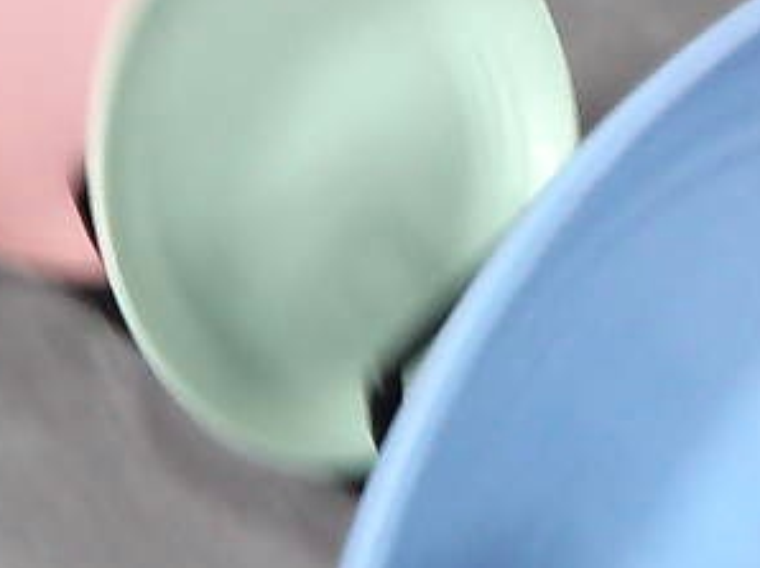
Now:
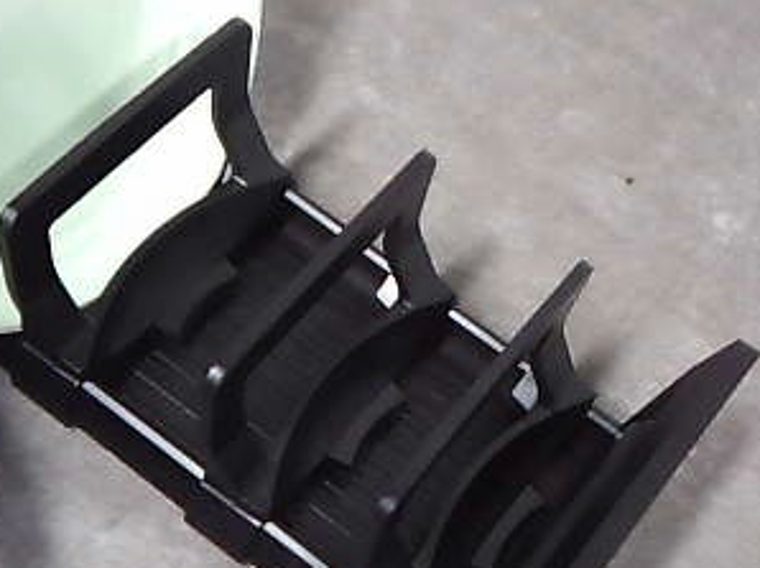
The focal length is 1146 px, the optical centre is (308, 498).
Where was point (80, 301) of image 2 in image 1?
hidden
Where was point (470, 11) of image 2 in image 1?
out of view
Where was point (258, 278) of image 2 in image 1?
hidden
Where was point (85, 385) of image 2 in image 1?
hidden
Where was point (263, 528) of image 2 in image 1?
out of view
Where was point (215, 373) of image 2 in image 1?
hidden
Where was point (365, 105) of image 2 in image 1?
hidden
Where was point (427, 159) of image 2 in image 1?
hidden
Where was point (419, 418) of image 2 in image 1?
hidden
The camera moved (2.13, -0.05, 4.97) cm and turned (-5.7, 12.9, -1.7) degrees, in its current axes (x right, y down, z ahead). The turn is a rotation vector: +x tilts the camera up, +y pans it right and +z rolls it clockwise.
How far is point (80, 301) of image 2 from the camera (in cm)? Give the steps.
Same point in image 1: hidden, so can't triangulate
Depth by eye: about 36.1 cm
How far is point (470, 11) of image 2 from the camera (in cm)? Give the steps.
Same point in image 1: out of view, so can't triangulate
Depth by eye: about 46.7 cm
